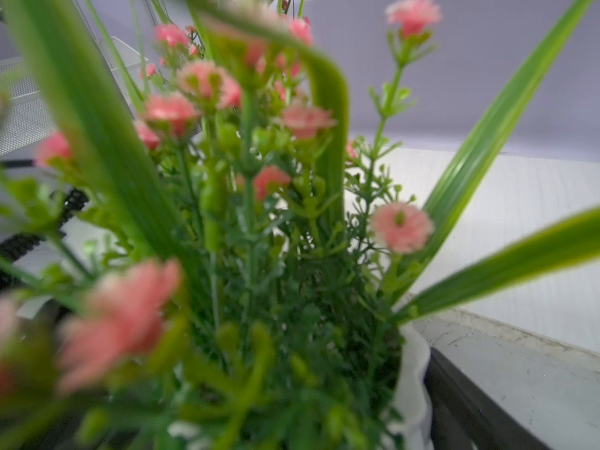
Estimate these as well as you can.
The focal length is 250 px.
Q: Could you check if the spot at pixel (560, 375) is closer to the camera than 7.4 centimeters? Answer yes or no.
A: no
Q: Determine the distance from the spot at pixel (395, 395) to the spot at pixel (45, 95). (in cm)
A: A string stretched from the spot at pixel (395, 395) to the spot at pixel (45, 95) would measure 10.7 centimeters.
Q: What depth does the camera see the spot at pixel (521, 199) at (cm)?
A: In this image, the depth of the spot at pixel (521, 199) is roughly 22.1 centimeters.
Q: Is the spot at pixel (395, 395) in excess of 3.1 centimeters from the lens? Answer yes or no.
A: yes
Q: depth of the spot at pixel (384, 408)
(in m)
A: The spot at pixel (384, 408) sits 0.076 meters from the camera.
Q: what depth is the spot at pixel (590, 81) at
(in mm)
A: The spot at pixel (590, 81) is at a depth of 328 millimeters.
